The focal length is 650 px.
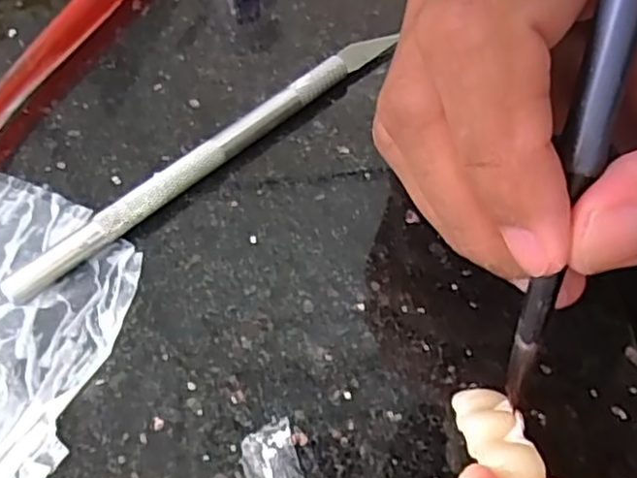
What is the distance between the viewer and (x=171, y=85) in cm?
20.3

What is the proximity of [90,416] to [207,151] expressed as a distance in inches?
2.95

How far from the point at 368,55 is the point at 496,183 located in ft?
0.344

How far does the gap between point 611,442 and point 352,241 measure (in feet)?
0.236

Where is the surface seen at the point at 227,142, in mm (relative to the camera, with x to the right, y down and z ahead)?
(-27, -28, 184)

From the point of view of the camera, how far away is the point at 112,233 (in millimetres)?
171

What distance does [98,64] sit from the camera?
20.9cm

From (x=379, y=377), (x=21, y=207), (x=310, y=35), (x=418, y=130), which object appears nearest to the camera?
(x=418, y=130)

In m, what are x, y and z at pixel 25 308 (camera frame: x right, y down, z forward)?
(-0.076, 0.017, 0.165)

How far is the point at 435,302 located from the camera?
0.165 m

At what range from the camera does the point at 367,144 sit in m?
0.189

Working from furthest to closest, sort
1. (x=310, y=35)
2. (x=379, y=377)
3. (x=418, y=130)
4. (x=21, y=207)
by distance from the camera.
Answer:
1. (x=310, y=35)
2. (x=21, y=207)
3. (x=379, y=377)
4. (x=418, y=130)

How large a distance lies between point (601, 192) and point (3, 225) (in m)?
0.151

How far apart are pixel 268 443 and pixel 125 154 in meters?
0.094

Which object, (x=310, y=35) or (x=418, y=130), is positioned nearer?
(x=418, y=130)

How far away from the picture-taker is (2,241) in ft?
0.577

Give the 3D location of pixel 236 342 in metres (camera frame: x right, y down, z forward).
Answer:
(-0.021, 0.024, 0.161)

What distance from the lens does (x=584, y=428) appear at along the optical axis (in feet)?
0.493

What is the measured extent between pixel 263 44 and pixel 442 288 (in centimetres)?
10.2

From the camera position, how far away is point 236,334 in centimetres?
16.2

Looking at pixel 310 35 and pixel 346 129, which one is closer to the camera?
pixel 346 129

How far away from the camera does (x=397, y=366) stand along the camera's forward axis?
6.22 inches

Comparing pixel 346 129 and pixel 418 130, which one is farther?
pixel 346 129
